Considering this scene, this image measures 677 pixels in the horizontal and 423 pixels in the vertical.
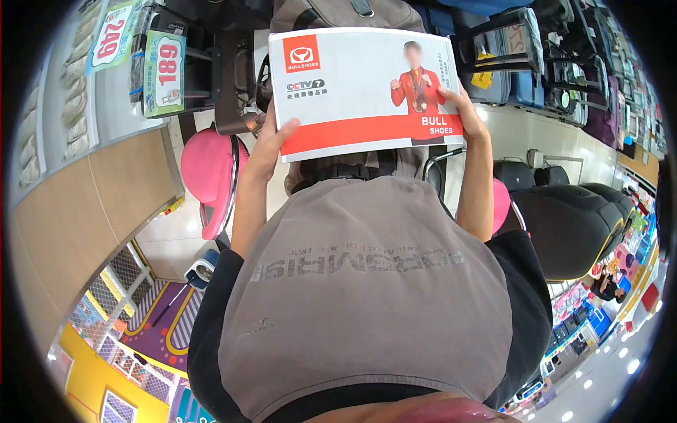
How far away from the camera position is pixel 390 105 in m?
0.32

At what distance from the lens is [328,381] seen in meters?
0.12

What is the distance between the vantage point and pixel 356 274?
0.19 metres

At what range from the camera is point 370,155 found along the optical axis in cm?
39.2

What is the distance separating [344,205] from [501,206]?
1.19m

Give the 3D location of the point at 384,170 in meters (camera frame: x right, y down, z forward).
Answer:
(0.077, -0.071, 0.380)

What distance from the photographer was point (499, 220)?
3.510 feet

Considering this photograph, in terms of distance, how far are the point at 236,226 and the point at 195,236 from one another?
2197mm

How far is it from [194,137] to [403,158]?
2.935 ft

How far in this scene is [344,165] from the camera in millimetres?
368

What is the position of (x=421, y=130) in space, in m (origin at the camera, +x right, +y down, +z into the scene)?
(0.138, -0.138, 0.341)

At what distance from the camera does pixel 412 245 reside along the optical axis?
0.23 m

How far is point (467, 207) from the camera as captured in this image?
37.9 cm

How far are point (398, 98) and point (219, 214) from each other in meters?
0.66

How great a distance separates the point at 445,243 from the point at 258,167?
10.59 inches

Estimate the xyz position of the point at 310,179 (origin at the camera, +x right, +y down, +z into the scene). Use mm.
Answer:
(-53, -54, 378)

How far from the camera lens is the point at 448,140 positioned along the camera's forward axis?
35.4 centimetres
